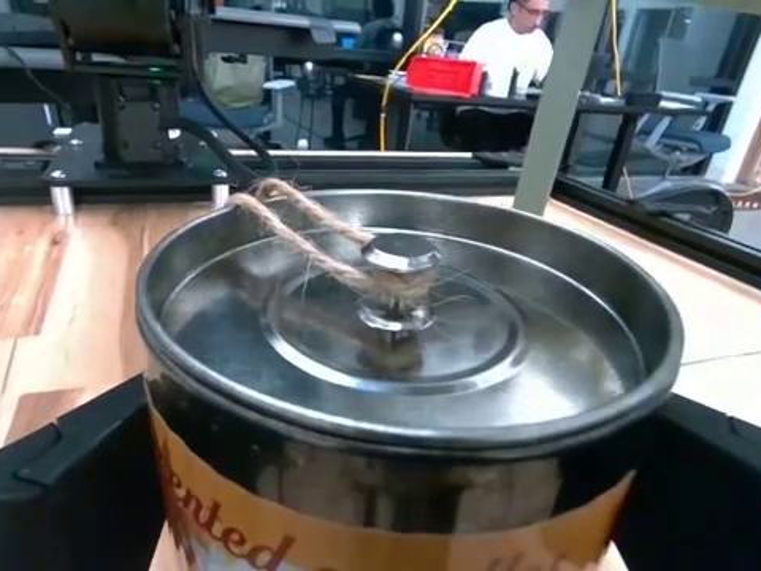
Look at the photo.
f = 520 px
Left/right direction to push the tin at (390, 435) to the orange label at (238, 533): left.
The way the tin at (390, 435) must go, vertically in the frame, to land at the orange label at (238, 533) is down.
